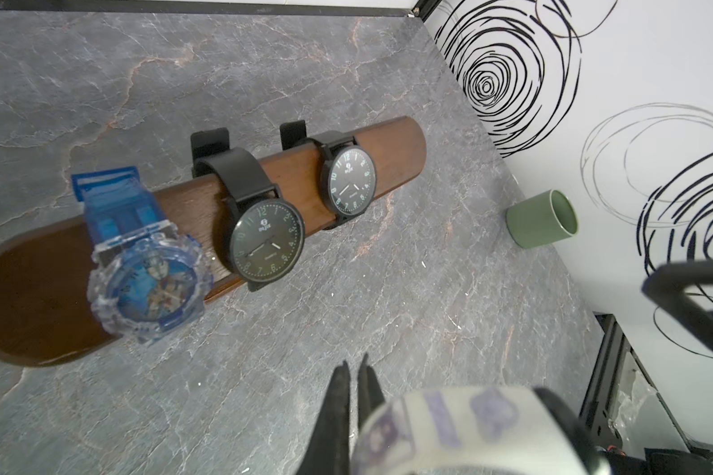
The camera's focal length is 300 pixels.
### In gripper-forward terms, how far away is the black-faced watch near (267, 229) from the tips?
~62 millimeters.

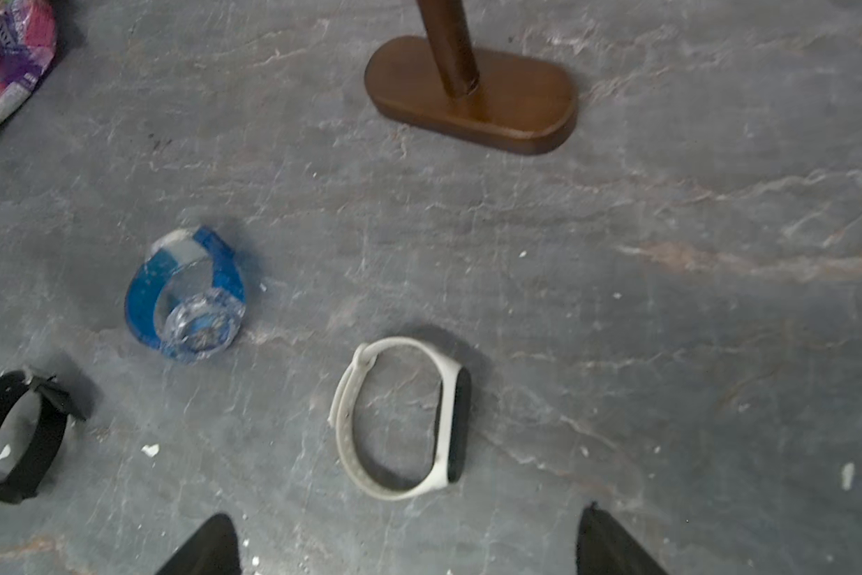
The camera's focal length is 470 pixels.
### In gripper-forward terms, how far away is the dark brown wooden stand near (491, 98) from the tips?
~199 millimeters.

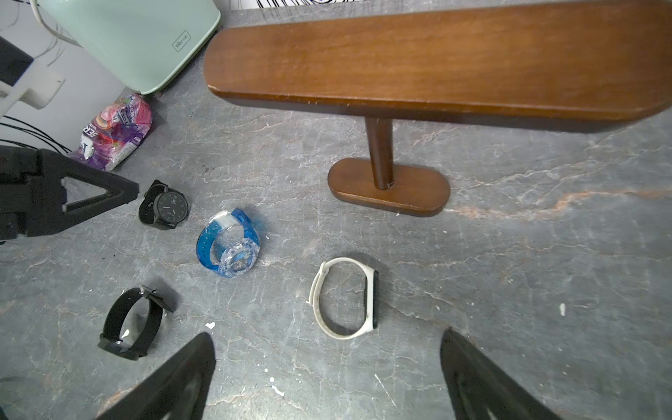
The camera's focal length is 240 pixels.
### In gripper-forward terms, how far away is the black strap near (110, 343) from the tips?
~91 millimeters.

